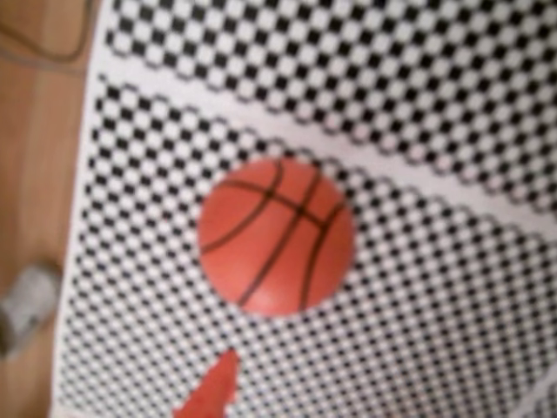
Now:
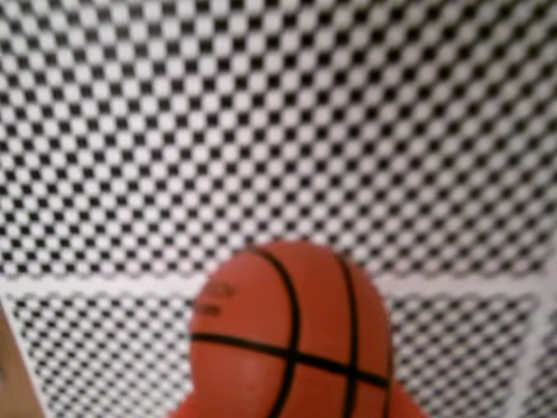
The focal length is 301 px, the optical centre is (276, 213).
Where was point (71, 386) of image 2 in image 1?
[107, 228]
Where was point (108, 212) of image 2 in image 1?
[264, 30]
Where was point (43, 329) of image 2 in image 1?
[108, 147]
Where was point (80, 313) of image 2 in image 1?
[166, 142]
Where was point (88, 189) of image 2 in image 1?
out of view
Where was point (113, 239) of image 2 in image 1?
[252, 66]
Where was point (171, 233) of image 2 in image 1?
[321, 85]
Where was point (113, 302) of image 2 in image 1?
[213, 143]
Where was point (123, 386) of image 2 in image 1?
[172, 245]
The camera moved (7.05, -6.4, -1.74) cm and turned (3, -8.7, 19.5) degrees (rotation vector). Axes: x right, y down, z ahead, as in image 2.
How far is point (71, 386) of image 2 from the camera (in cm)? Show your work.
Match in image 1: (107, 228)
Lens distortion: small
Corrected for the turn = (107, 228) rotated by (-3, 8.7, -19.5) degrees = (177, 287)
Disparity in x = 177 - 71 = 106 px
Pixels from centre = 177 - 276 = -99 px
Depth = (focal length * move right - pixels from centre * move ahead) / disparity = (301 * 7.05 - (-99) * (-1.74)) / 106 = (2122.05 - 172.26) / 106 = 1949.79 / 106 = 18.4 cm
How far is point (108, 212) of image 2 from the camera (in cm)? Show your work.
Match in image 1: (264, 30)
Lens distortion: small
Corrected for the turn = (264, 30) rotated by (-3, 8.7, -19.5) degrees = (253, 59)
Disparity in y = 59 - 212 = -153 px
Pixels from centre = 59 - 213 = -154 px
Depth = (focal length * move down - pixels from centre * move ahead) / disparity = (301 * (-6.4) - (-154) * (-1.74)) / (-153) = (-1926.4 - 267.96) / (-153) = -2194.36 / (-153) = 14.3 cm
